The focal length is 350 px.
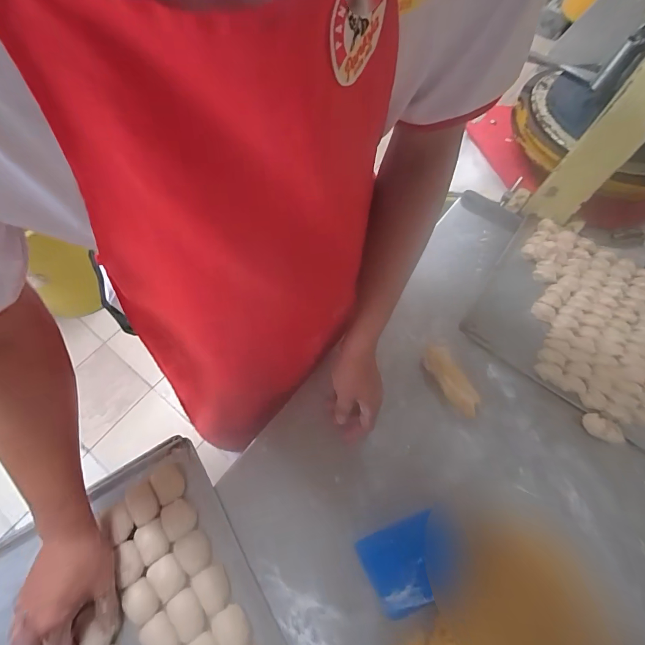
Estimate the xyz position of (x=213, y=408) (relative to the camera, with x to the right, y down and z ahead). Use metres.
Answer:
(-0.167, 0.130, 0.529)

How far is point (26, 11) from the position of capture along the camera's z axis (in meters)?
0.128

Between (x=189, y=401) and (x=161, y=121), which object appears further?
(x=189, y=401)

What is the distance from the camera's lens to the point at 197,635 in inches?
17.07

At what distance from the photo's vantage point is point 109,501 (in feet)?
1.619

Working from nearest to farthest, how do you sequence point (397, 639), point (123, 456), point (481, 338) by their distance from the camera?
point (397, 639), point (481, 338), point (123, 456)

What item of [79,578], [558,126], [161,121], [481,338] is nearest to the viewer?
[161,121]

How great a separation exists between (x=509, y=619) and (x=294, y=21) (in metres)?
0.625

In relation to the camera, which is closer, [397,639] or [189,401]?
[397,639]

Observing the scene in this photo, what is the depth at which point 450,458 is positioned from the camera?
0.554 meters

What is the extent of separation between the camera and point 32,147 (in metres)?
0.171

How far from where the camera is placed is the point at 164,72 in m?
0.149

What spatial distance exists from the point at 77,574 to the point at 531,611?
54.0 centimetres

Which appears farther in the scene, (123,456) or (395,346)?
(123,456)

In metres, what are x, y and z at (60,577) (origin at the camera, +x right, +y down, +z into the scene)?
(-0.288, 0.278, 0.382)

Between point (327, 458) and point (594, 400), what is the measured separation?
0.444 metres

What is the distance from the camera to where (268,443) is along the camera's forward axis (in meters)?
0.551

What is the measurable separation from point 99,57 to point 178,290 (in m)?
0.190

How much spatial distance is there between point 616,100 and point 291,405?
747 mm

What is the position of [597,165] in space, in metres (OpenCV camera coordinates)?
(0.506, -0.292, 0.664)

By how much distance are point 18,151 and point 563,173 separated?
0.851 meters

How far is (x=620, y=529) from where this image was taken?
53.9 centimetres

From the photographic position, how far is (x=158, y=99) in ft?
0.524
